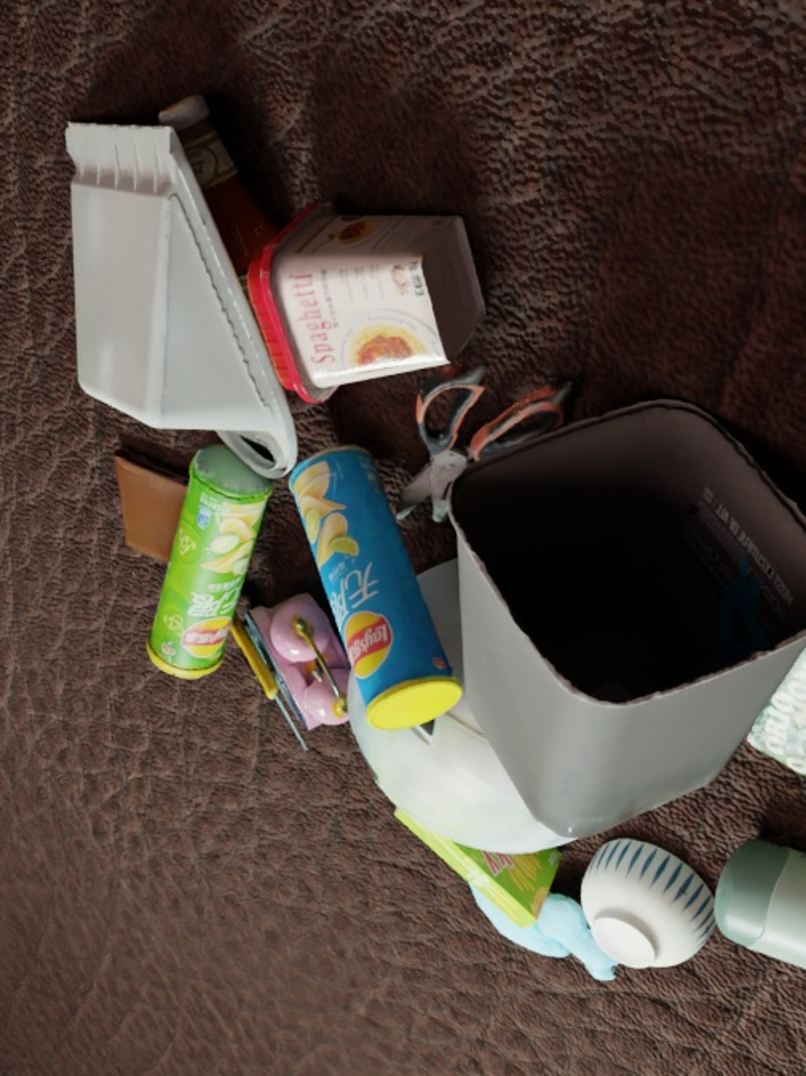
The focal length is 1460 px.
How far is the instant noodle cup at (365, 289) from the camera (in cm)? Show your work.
Opposite edges: (249, 301), (483, 301)
Actual size parallel to the image plane ≈ 15.6 cm
Size in the image = 483 − 249 = 234 px
Distance from the camera = focal length × actual size / size in the image = 1460 × 15.6 / 234 = 97.3 cm
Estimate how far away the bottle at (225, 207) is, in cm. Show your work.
Opposite edges: (159, 112), (249, 293)
Actual size parallel to the image plane ≈ 14.4 cm
Size in the image = √((249 − 159)² + (293 − 112)²) = 202 px
Distance from the camera = focal length × actual size / size in the image = 1460 × 14.4 / 202 = 104.1 cm
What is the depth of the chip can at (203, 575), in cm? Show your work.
Opposite edges: (237, 456), (172, 675)
Actual size parallel to the image plane ≈ 19.7 cm
Size in the image = √((237 − 172)² + (675 − 456)²) = 228 px
Distance from the camera = focal length × actual size / size in the image = 1460 × 19.7 / 228 = 126.1 cm
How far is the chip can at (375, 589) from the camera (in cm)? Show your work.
Opposite edges: (323, 452), (421, 725)
Actual size parallel to the image plane ≈ 21.5 cm
Size in the image = √((421 − 323)² + (725 − 452)²) = 290 px
Distance from the camera = focal length × actual size / size in the image = 1460 × 21.5 / 290 = 108.2 cm
